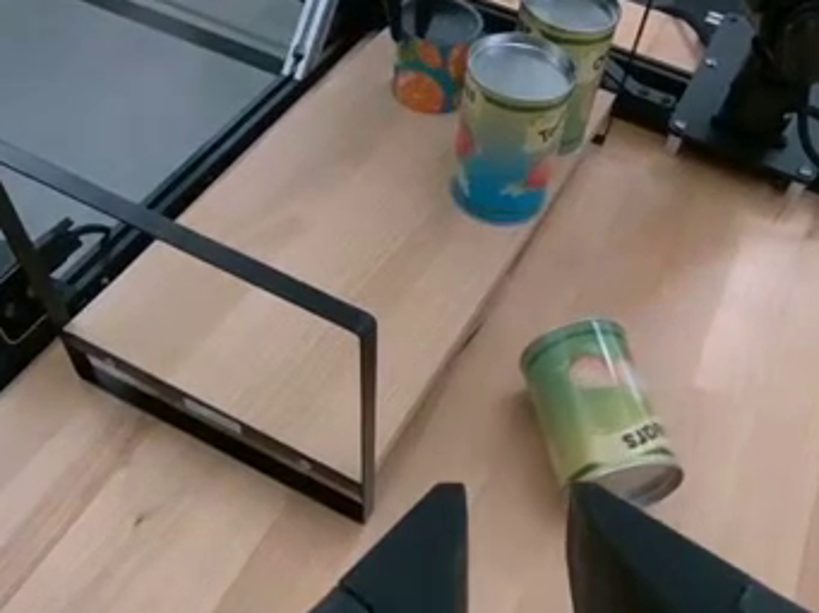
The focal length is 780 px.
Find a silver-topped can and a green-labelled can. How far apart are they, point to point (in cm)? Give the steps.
Silver-topped can: at (517, 90), depth ≈ 44.5 cm
Green-labelled can: at (608, 445), depth ≈ 41.2 cm
Difference in the image plane ≈ 20.6 cm
Depth difference = 44.5 - 41.2 = 3.3 cm
Distance = √(difference in the image plane² + depth difference²) = √(20.6² + 3.3²) = 20.9 cm
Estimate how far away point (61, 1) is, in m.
2.03
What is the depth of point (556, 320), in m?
0.54
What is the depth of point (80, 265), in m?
0.52
